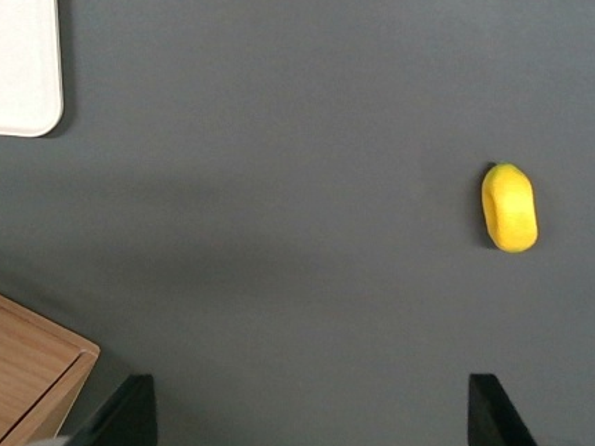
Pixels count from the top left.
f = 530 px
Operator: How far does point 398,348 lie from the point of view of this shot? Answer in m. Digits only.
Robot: 0.573
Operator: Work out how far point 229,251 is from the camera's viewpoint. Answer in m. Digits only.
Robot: 0.553
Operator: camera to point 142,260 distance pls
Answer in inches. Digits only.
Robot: 22.2
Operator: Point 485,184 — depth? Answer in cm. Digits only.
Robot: 48.7
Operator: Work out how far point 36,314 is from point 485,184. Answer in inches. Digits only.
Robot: 19.2
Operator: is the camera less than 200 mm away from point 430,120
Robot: nope
